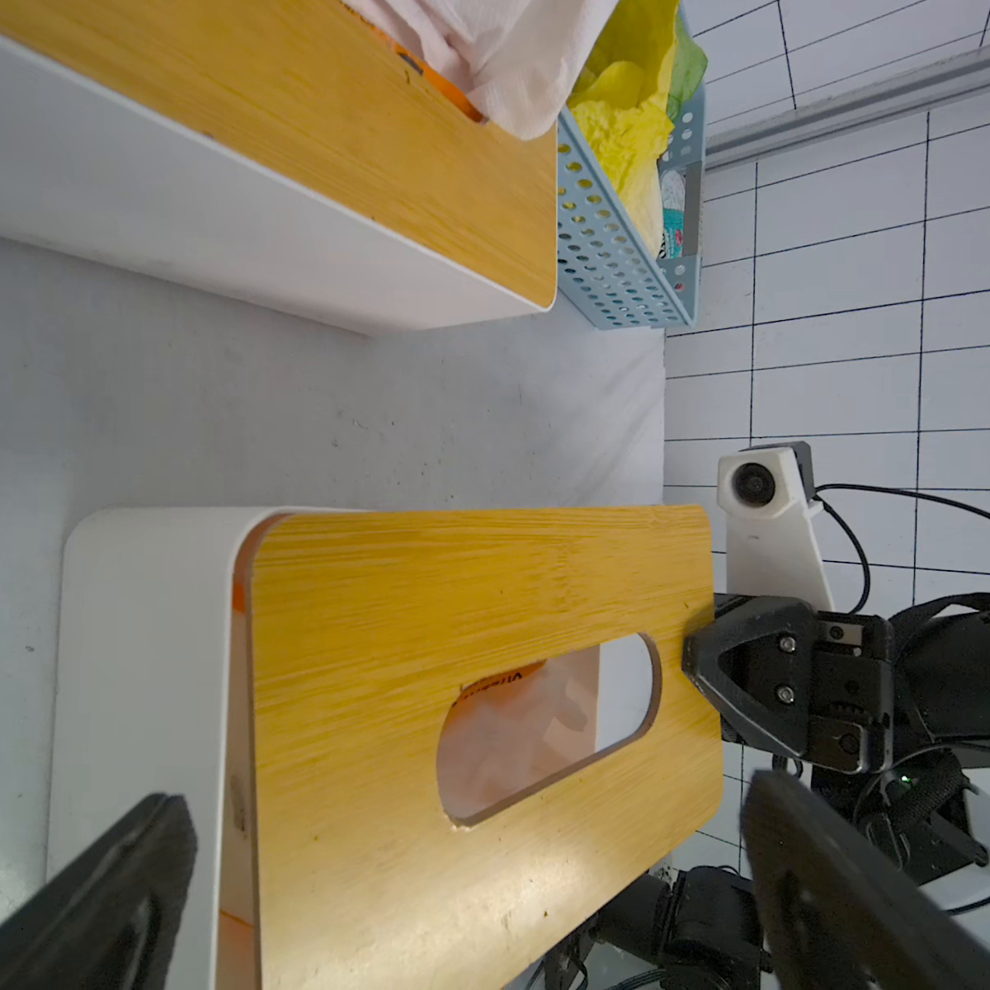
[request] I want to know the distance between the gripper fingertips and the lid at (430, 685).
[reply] I estimate 1.7 inches.
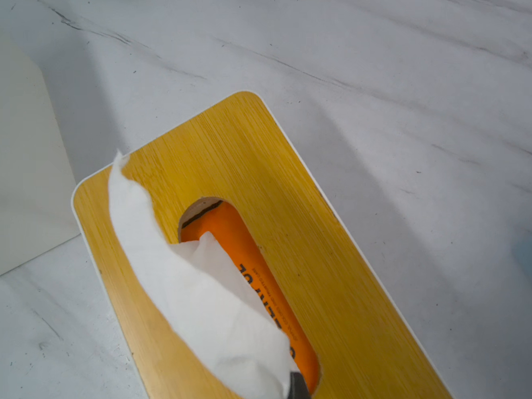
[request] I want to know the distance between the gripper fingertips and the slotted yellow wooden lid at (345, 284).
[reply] I estimate 2.4 inches.
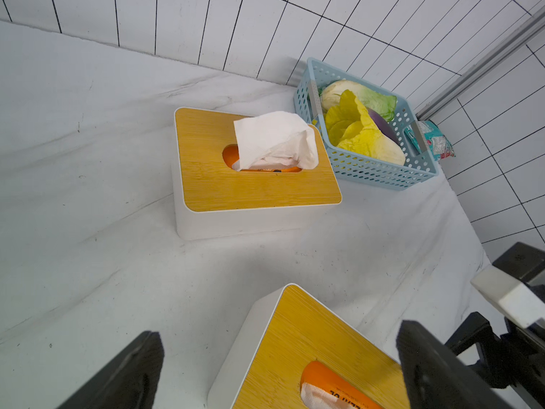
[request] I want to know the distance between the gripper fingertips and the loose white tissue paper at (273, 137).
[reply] I estimate 8.2 inches.
